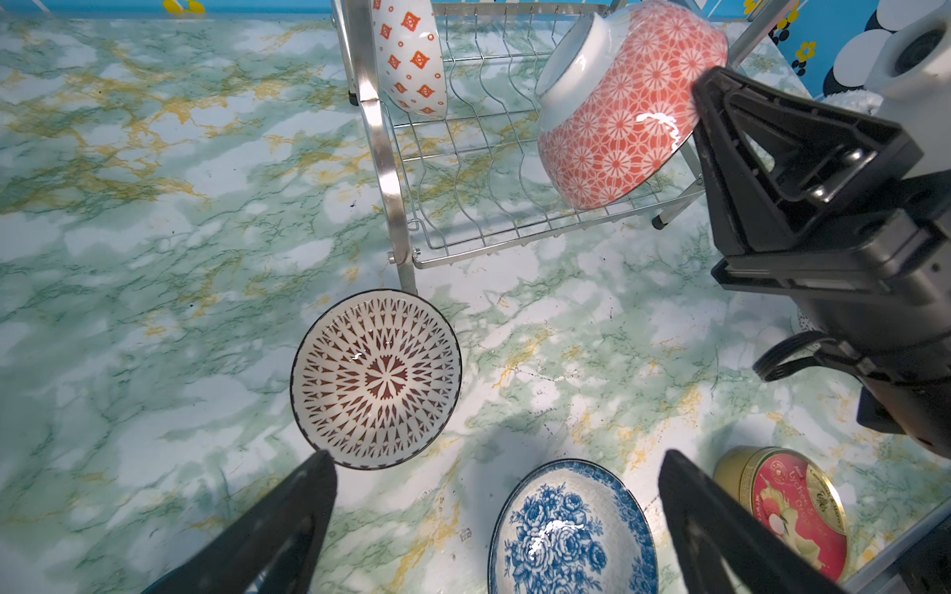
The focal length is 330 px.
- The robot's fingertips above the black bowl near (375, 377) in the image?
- No.
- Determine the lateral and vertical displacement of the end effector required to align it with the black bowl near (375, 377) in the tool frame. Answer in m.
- Left: 0.096 m, down: 0.104 m.
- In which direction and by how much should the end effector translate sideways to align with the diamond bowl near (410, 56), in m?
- Left: 0.061 m.
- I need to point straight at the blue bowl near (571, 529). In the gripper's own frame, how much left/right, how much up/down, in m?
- Right: 0.066 m, down: 0.203 m.
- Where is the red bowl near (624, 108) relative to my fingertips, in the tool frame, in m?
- Right: 0.064 m, up: 0.084 m, forward: 0.116 m.
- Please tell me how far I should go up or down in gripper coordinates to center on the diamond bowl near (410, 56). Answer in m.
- Up: 0.116 m.
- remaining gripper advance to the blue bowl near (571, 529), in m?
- 0.092 m.
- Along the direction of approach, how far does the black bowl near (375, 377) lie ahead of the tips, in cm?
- 15.0 cm.
